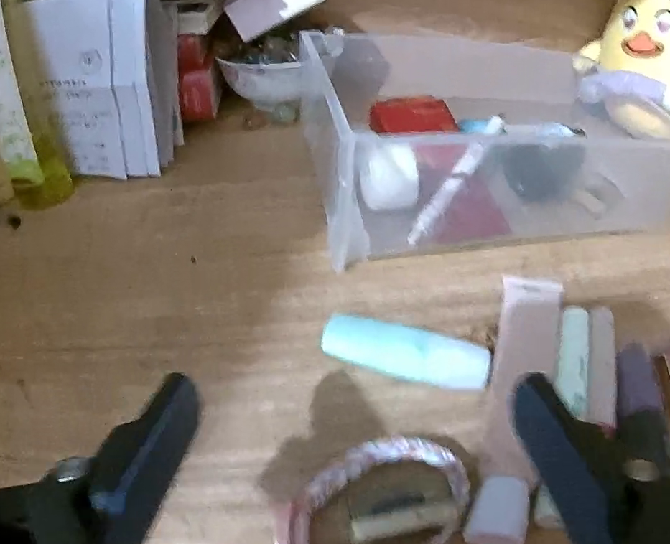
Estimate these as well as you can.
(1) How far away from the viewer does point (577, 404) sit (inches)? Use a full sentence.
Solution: Looking through the camera, point (577, 404) is about 6 inches away.
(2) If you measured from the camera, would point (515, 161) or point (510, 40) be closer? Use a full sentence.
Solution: Comparing point (515, 161) with point (510, 40), the nearer to the camera is point (515, 161).
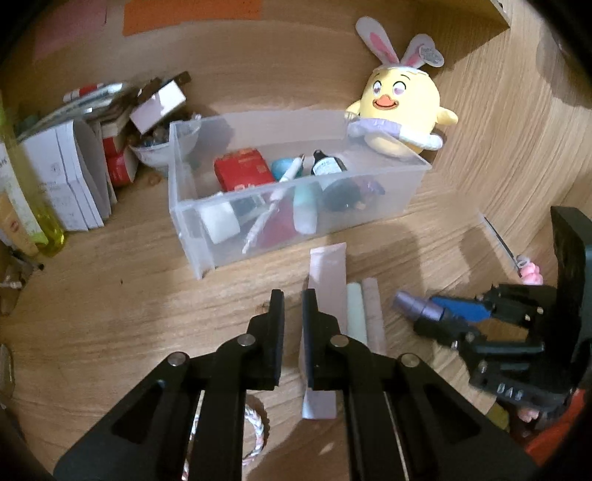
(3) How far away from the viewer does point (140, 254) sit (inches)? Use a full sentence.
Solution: Looking through the camera, point (140, 254) is about 7 inches away.
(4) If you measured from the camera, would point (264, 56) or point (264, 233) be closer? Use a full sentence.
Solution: Comparing point (264, 56) with point (264, 233), the nearer to the camera is point (264, 233).
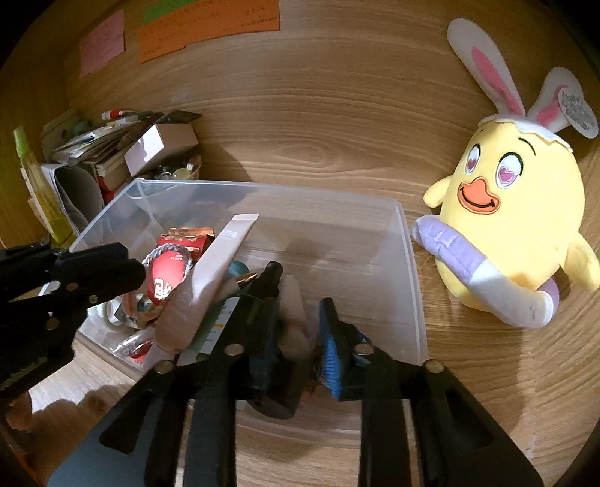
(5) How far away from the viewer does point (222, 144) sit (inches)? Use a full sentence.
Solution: Looking through the camera, point (222, 144) is about 11 inches away.
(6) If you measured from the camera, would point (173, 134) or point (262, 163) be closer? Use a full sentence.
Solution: Comparing point (173, 134) with point (262, 163), the nearer to the camera is point (173, 134).
